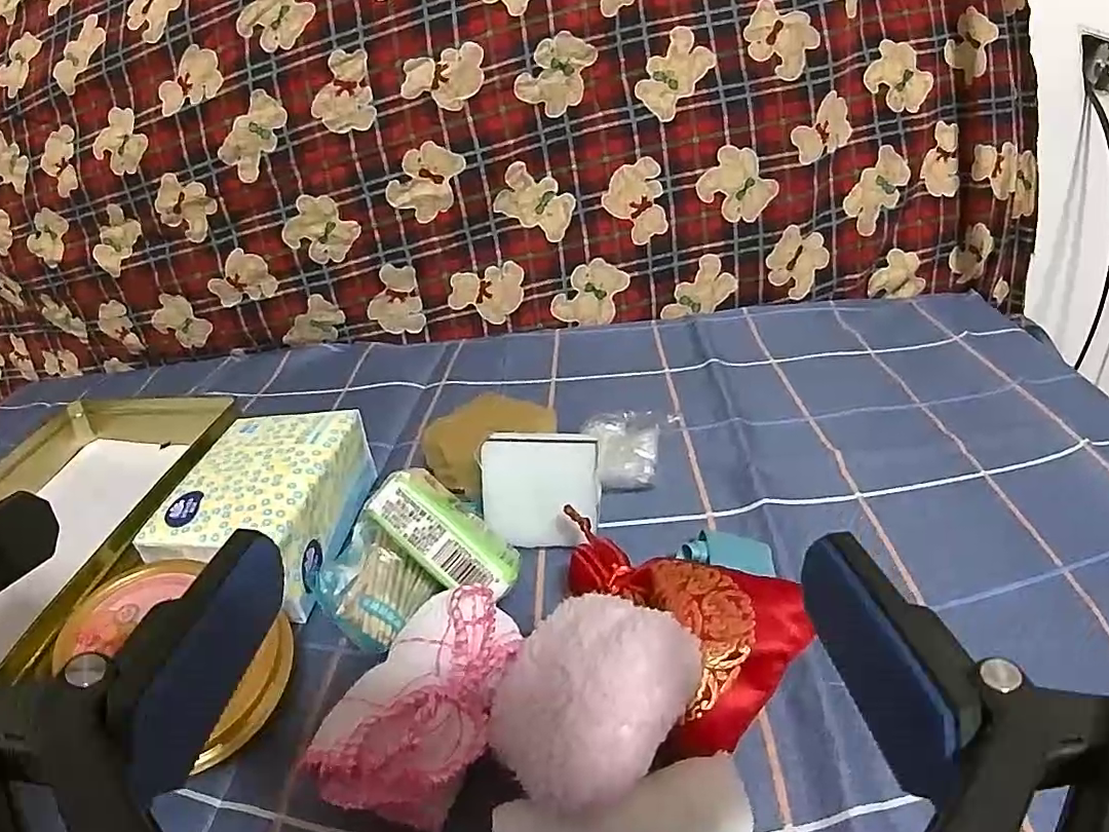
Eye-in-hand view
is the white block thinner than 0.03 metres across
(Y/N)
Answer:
N.
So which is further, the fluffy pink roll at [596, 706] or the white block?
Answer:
The white block.
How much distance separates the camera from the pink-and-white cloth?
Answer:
0.179 metres.
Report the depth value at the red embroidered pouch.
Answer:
0.196 metres.
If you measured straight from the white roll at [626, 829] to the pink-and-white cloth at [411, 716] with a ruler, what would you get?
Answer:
0.078 metres.
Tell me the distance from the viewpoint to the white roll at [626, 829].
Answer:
0.149 metres.
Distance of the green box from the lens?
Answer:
0.254 metres.
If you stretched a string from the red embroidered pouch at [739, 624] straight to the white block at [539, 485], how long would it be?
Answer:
0.135 metres.
